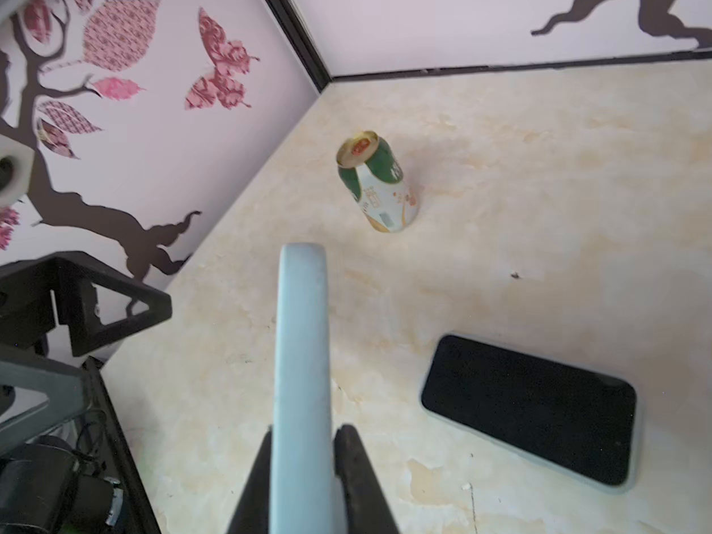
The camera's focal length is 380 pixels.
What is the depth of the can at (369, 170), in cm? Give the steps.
True span ≈ 12.1 cm
Edge pixels: (352, 137), (400, 230)
Span in the image = √((400 - 352)² + (230 - 137)²) = 105 px
Distance = focal length · true span / span in the image = 380 · 12.1 / 105 = 43.8 cm
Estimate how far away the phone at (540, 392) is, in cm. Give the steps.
True span ≈ 7.0 cm
Edge pixels: (521, 450), (551, 360)
Span in the image = √((551 - 521)² + (450 - 360)²) = 95 px
Distance = focal length · true span / span in the image = 380 · 7.0 / 95 = 28.0 cm
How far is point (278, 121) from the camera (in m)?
0.874
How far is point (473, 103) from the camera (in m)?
0.556
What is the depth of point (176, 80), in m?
0.721
